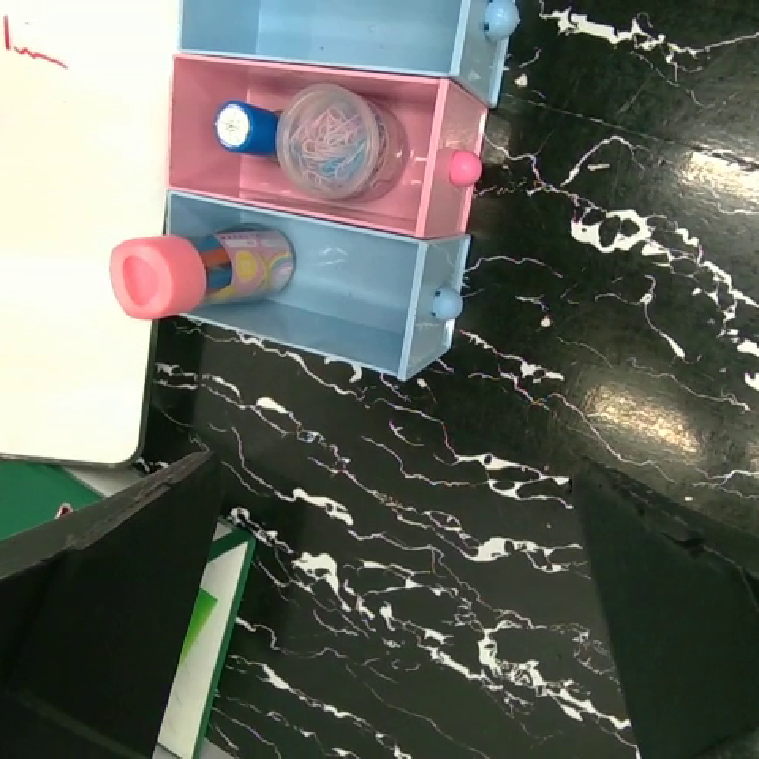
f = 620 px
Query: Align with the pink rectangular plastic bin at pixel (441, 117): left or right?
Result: Should be right.
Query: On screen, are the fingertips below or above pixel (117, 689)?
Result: The fingertips appear above pixel (117, 689) in the 2D image.
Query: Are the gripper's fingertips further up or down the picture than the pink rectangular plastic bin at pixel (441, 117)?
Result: The gripper's fingertips are further down in the picture.
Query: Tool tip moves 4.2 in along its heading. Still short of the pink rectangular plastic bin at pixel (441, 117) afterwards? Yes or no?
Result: Yes
